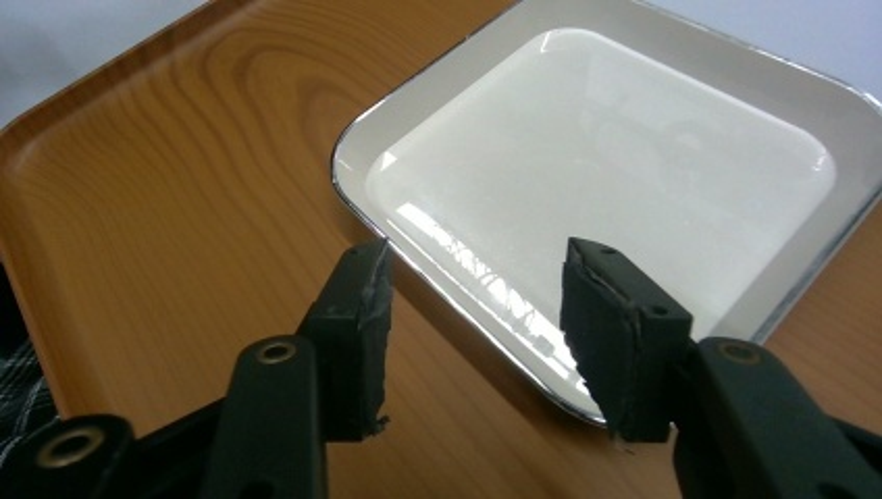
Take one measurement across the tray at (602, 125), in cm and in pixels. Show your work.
Physical span ~ 15.5 cm
Edges: (480, 31), (784, 315)
Apparent span = sqrt((784 - 480)**2 + (315 - 31)**2) = 416 px
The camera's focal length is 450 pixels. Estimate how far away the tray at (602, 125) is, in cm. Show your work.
Distance from the camera = focal length * physical span / apparent span = 450 * 15.5 / 416 = 16.8 cm
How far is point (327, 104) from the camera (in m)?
0.215
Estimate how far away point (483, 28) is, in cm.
19.5
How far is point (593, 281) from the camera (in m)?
0.084
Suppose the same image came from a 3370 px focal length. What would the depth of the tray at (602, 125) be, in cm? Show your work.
Distance from the camera = focal length * physical span / apparent span = 3370 * 15.5 / 416 = 125.6 cm
